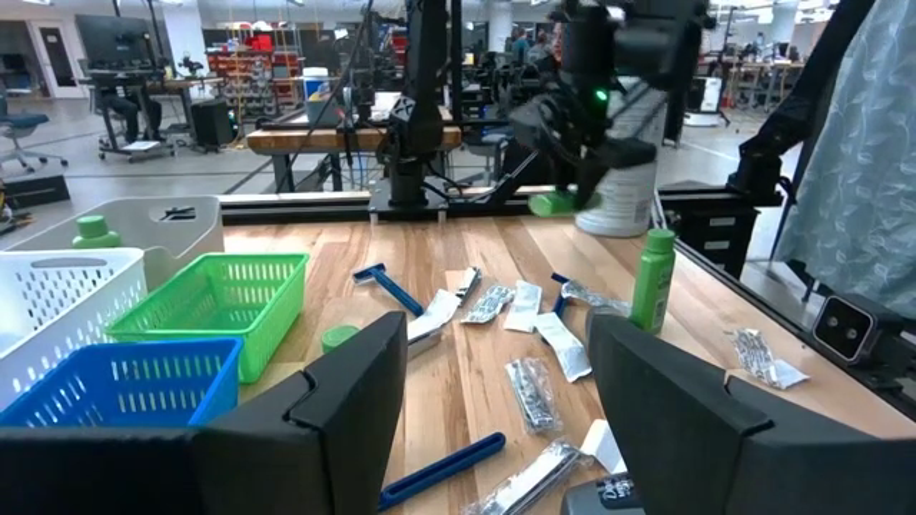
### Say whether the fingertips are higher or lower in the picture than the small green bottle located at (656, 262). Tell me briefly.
The fingertips are lower in the picture.

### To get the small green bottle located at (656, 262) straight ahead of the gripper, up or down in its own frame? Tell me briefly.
Shift down.

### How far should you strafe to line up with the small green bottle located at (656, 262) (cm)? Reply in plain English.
Roughly 15.7 cm to the right for the small green bottle located at (656, 262).

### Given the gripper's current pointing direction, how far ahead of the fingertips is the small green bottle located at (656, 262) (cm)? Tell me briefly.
28.0 cm from the fingertips.

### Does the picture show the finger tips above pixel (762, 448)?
Yes.

